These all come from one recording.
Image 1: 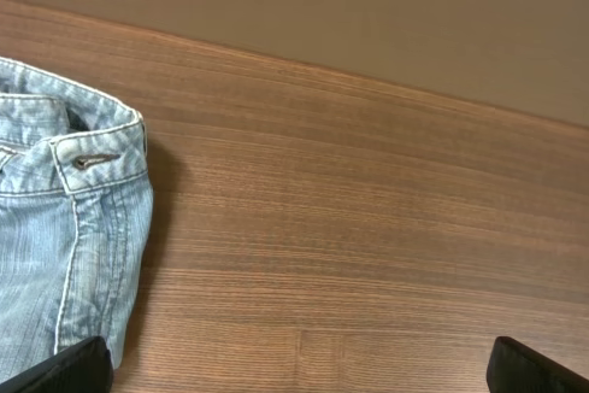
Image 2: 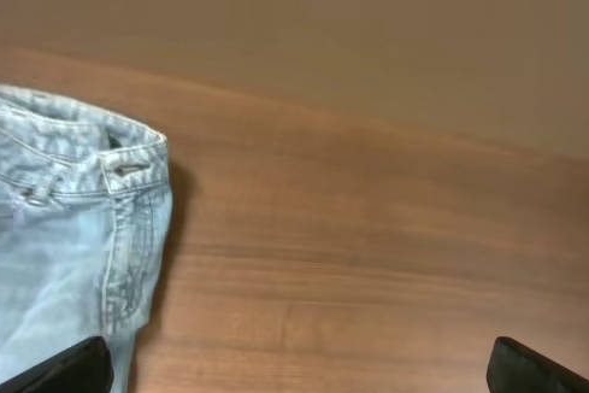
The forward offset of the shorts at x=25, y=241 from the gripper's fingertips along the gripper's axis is 8.8 inches.
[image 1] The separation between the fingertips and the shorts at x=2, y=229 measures 10.8 inches.
